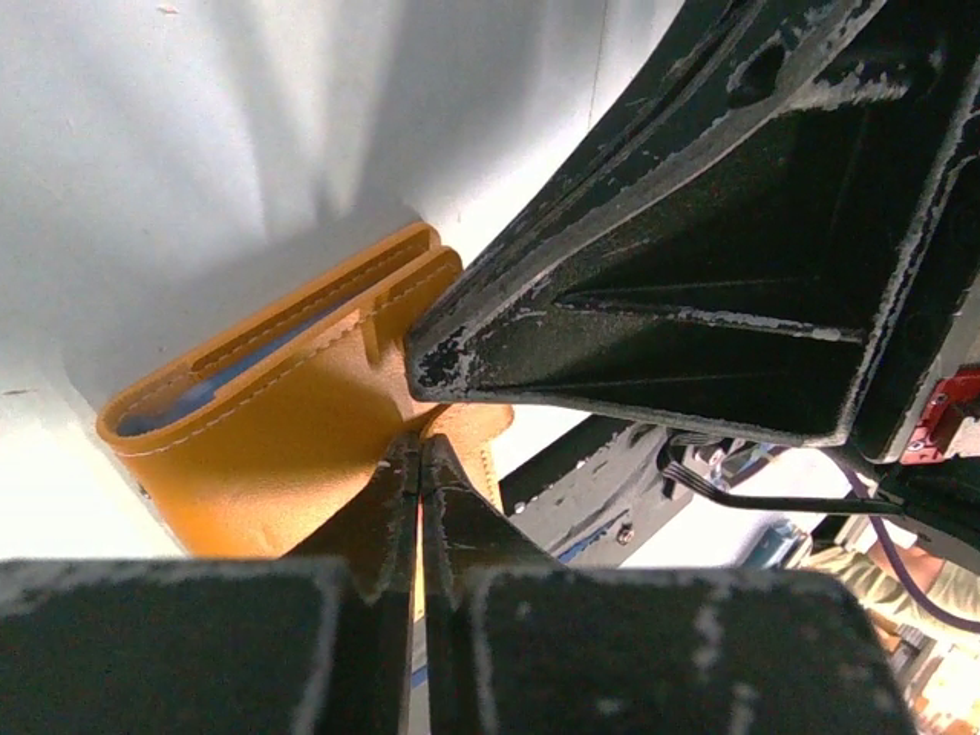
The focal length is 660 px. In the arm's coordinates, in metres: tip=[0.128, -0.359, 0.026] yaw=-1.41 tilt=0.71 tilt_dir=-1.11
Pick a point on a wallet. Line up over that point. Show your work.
Wallet: at (250, 432)
Spot straight below the gripper: (373, 409)
Gap right in the image ~ -0.035 m
Gap up in the image ~ 0.025 m (measured in the arm's xy plane; from this camera angle, the point appears below the landing spot)
Image right, in the arm's axes = (cos(yaw), sin(yaw)) = (cos(-1.41), sin(-1.41)) = (0.160, -0.987)
Image up, in the arm's axes = (-sin(yaw), cos(yaw)) = (0.987, 0.160)
Move = gap right * image right + gap up * image up = -0.035 * (0.160, -0.987) + 0.025 * (0.987, 0.160) = (0.019, 0.039) m
Goal = tip + move = (0.128, -0.359) + (0.019, 0.039) = (0.147, -0.320) m
Length of the move = sqrt(0.019**2 + 0.039**2) = 0.043 m
Lined up before moving (within 0.02 m)? 0.043 >= 0.02, so no
